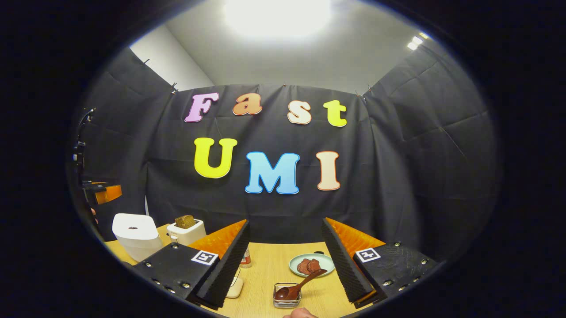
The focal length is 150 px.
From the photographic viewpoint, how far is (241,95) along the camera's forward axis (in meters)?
1.073

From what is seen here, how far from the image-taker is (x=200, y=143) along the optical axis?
3.070ft

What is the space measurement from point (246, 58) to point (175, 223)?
115.88 inches

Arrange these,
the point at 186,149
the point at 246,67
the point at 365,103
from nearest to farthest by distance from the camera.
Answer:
the point at 186,149, the point at 365,103, the point at 246,67

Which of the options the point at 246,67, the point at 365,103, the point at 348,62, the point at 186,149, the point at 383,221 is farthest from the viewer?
the point at 246,67

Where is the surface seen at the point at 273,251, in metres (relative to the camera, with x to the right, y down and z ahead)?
(-0.055, 0.555, 0.621)

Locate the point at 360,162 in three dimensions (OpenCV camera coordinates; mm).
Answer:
(578, 13, 958)

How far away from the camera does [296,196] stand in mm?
907

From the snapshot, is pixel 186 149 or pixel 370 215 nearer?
pixel 370 215

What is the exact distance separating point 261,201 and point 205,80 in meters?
3.241

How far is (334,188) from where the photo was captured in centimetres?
92.4

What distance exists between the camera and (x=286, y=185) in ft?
3.023

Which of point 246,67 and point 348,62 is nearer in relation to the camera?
point 348,62

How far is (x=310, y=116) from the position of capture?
3.462ft

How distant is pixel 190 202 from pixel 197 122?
2.378 feet

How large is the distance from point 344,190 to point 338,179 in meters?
0.100

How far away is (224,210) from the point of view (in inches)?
34.00

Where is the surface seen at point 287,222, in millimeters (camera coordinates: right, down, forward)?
(23, 464, 861)

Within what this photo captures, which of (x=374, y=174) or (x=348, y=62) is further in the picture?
(x=348, y=62)

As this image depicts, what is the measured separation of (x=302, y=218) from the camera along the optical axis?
0.870m

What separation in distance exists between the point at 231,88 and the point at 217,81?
7.889 ft

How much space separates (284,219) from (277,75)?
2.832 m

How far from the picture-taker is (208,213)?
0.848 metres
